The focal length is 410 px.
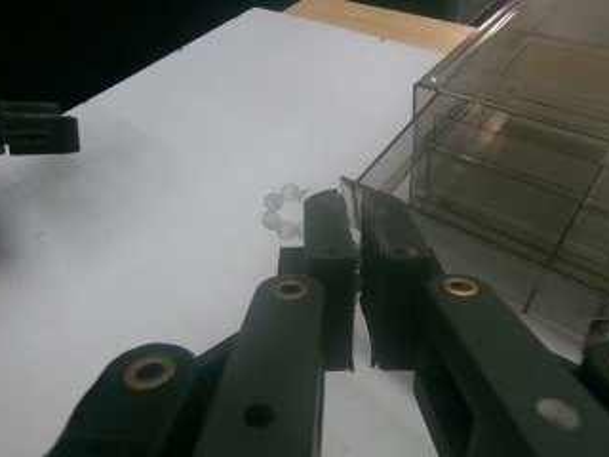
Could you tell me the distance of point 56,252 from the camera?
0.30m

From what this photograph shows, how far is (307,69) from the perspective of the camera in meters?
0.41

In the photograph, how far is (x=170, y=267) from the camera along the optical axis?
272mm

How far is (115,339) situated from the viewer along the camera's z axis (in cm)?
24.3

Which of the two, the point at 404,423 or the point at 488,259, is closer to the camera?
the point at 488,259

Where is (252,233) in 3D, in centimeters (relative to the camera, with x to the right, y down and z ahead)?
(-3.5, 0.3, 28.2)

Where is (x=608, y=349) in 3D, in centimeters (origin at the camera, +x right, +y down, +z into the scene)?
(4.5, 1.8, 5.9)

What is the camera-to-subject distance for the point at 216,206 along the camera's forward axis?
30.3 cm

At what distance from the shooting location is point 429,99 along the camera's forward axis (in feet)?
0.61

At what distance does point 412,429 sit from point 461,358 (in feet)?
0.49

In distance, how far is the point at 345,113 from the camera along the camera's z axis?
35.5cm

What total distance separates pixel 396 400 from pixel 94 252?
0.22 meters

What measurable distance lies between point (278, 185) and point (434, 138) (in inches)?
5.38

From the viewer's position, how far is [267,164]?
0.33 m

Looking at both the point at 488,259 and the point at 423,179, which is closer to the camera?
the point at 488,259

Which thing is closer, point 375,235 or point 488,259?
point 375,235

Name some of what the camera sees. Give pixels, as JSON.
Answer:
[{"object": "smoked plastic compartment box", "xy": [585, 181]}]
